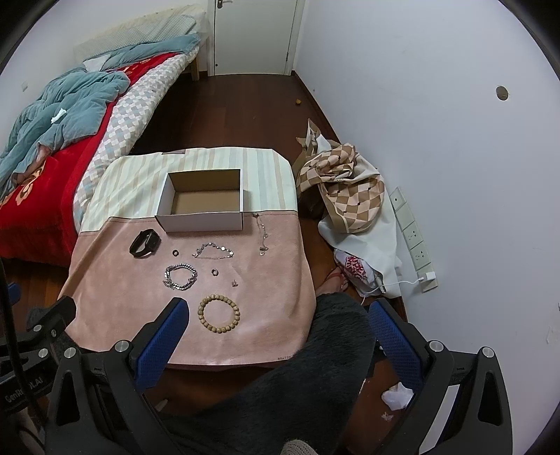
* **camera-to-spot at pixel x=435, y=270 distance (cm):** 62.6
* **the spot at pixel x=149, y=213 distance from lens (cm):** 45.6
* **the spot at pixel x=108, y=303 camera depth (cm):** 34.2
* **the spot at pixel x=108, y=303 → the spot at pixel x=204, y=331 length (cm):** 23.2
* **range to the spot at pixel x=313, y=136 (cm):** 99.4
